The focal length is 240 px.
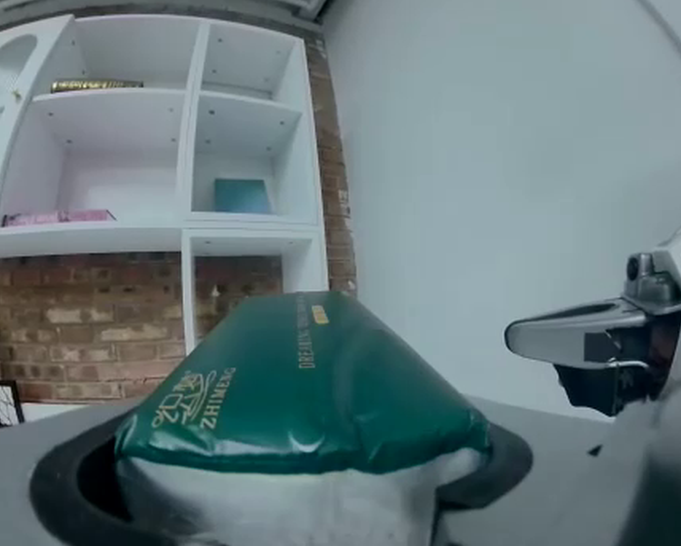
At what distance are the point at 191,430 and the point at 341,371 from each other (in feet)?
0.172

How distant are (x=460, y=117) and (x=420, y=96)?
17.5 centimetres

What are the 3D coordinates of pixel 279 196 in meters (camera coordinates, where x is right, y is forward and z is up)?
(-0.183, 0.701, 0.237)

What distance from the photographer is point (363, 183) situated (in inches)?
36.00

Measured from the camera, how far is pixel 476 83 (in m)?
0.526

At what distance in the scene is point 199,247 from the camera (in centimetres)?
47.8

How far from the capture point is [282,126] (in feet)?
1.925

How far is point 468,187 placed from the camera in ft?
1.957

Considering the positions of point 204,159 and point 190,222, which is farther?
point 204,159

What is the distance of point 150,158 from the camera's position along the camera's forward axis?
1.746 ft

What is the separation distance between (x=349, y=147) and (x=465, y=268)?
2.263 ft

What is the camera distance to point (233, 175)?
2.182 feet

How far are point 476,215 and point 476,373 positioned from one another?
40.4 cm

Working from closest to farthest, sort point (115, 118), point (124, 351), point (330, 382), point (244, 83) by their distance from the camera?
point (330, 382), point (115, 118), point (124, 351), point (244, 83)

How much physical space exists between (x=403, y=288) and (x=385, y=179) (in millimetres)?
383

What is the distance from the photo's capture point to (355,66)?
88.9 centimetres

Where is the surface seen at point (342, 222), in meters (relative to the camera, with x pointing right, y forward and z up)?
(0.012, 0.958, 0.204)

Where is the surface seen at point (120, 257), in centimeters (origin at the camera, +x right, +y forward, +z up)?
(-63.6, 52.0, 5.1)

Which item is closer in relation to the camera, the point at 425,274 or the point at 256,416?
the point at 256,416

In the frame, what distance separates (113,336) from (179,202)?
1.610 ft

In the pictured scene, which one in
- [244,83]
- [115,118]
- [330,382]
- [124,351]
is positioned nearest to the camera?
[330,382]

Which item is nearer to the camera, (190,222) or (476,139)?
(190,222)

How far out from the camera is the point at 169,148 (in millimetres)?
552
